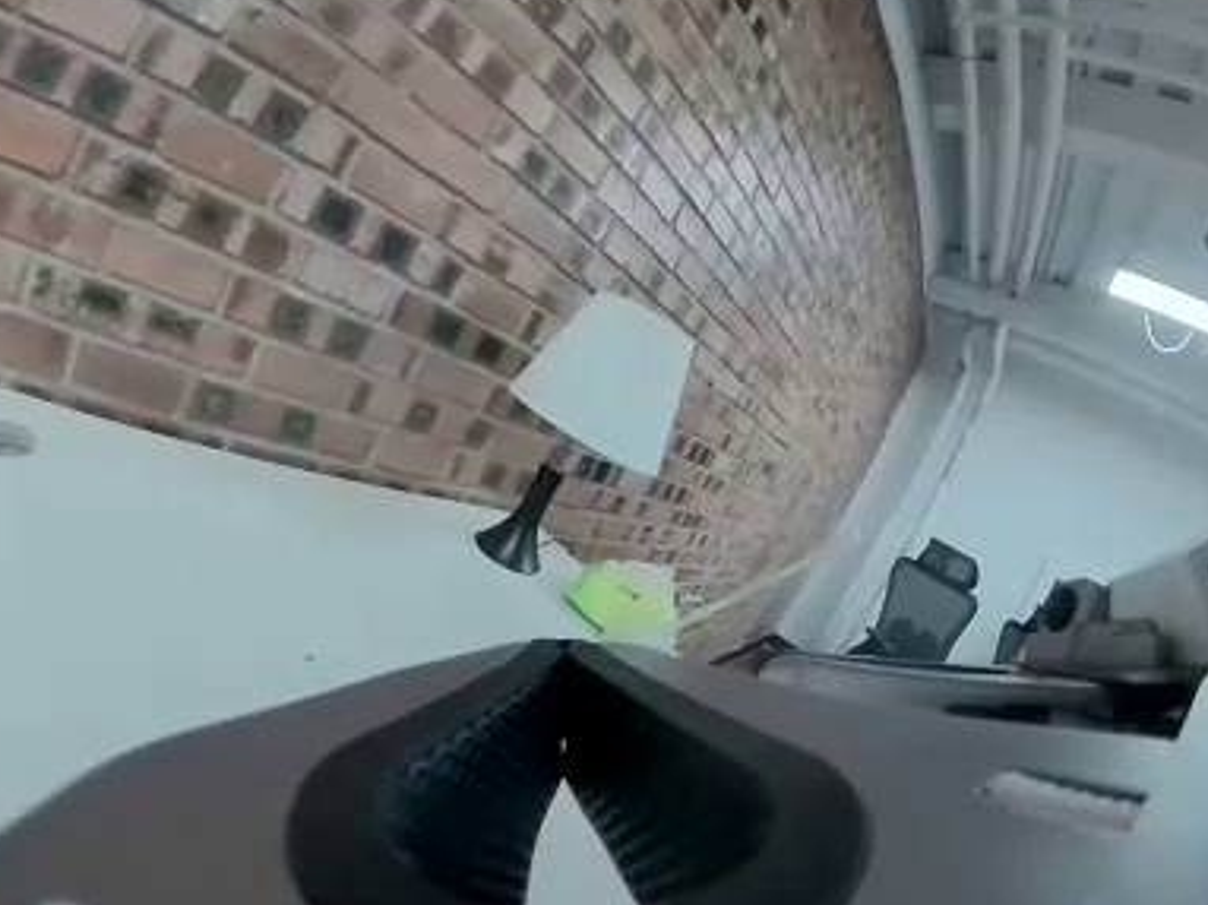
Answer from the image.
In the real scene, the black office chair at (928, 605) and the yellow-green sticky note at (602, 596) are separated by 224.5 centimetres, point to point.
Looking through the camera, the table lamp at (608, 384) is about 52.0 centimetres away.
